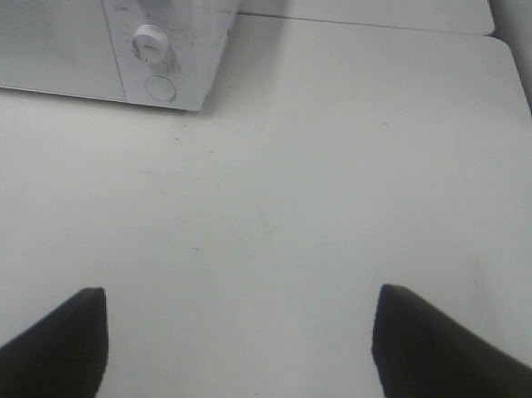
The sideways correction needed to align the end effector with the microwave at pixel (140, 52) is 0.095 m to the left.
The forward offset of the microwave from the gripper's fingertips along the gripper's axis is 0.398 m.
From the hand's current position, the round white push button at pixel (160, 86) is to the left.
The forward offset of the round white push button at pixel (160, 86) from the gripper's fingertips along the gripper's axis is 0.441 m.
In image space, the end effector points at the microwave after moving up.
